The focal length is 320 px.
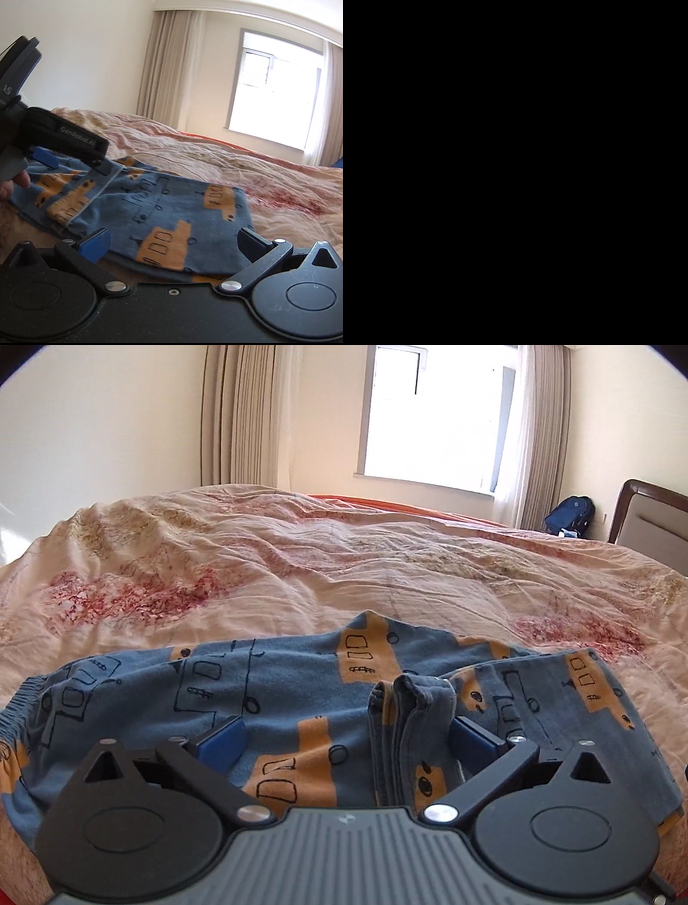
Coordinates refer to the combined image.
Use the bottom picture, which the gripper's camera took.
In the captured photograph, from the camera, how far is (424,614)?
0.280 m

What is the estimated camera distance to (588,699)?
19.3cm

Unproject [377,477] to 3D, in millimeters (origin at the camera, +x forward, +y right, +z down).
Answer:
(2433, 255, -1397)

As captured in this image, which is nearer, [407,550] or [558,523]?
[407,550]

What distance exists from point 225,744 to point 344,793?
5.5 centimetres

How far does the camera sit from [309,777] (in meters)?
0.131

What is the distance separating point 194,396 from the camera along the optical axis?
5.802 ft

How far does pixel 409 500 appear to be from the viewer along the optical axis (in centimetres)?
250.7

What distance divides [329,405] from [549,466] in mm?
2004

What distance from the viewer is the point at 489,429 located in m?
2.679

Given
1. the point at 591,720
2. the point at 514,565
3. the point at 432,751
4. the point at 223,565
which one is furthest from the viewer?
the point at 514,565

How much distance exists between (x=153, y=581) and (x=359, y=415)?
262.0cm

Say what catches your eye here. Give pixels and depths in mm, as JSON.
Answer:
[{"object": "bed", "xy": [301, 560], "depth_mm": 373}, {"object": "blue-and-orange pants", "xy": [275, 690], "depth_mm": 175}]

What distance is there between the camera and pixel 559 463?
2085 mm

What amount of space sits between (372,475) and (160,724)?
107.53 inches

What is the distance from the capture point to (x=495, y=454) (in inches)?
106.61

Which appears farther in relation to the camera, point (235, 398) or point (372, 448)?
point (372, 448)

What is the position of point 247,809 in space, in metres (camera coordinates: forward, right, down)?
(0.062, -0.022, 0.037)
